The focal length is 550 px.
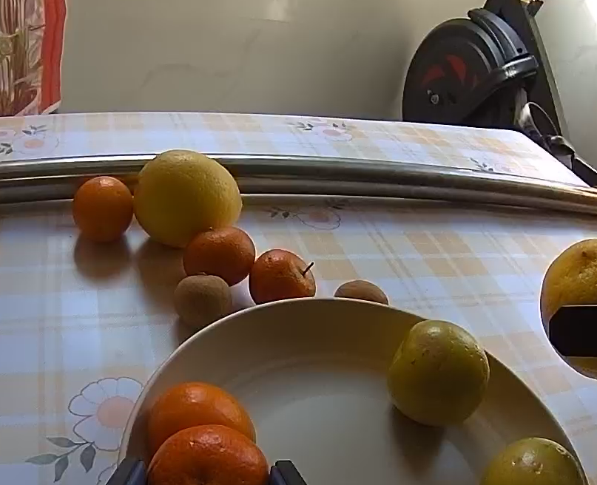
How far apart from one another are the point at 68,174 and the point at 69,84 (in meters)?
1.106

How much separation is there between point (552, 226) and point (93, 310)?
1.300ft

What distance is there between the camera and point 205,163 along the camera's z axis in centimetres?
30.3

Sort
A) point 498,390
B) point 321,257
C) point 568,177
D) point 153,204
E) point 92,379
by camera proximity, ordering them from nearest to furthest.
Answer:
1. point 92,379
2. point 498,390
3. point 153,204
4. point 321,257
5. point 568,177

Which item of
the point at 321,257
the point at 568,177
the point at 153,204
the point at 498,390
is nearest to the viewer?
the point at 498,390

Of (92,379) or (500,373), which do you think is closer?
(92,379)

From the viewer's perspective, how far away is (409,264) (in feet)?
1.177

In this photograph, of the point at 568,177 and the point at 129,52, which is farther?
the point at 129,52

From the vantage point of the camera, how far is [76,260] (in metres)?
0.289

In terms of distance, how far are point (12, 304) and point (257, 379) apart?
13.1 cm

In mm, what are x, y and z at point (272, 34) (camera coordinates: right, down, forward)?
(-53, -573, 1446)

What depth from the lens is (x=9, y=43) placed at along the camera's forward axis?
3.001 ft

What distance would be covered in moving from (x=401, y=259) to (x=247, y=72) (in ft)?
4.049

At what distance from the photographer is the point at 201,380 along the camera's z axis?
21.7cm

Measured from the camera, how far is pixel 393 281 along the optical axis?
0.339m

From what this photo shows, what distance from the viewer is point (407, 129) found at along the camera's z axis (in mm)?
584

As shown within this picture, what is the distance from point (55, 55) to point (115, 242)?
1009mm

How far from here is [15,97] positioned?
37.96 inches

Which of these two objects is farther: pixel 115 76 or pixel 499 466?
pixel 115 76

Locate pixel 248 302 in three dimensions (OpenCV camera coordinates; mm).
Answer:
(-26, 31, 283)

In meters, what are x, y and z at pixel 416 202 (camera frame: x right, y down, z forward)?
(0.094, -0.033, 0.433)

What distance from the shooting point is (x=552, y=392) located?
28.8 centimetres

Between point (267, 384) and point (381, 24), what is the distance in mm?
1507
